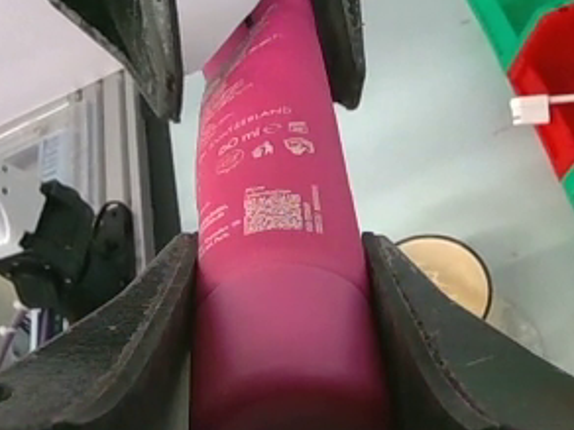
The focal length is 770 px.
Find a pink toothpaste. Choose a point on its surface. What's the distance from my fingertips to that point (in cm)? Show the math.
Where the fingertips would meet: at (285, 248), depth: about 14.9 cm
Pink toothpaste: at (289, 393), depth: about 10.2 cm
Forward = object depth - fingertip depth = 10.2 - 14.9 = -4.7 cm
Right of the fingertips: about 0.1 cm
Down from the fingertips: about 1.4 cm
Distance = sqrt(forward^2 + right^2 + down^2) = sqrt((-4.7)^2 + 0.1^2 + 1.4^2) = 4.9 cm
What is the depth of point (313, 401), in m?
0.10
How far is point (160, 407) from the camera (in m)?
0.09
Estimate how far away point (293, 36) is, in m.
0.18
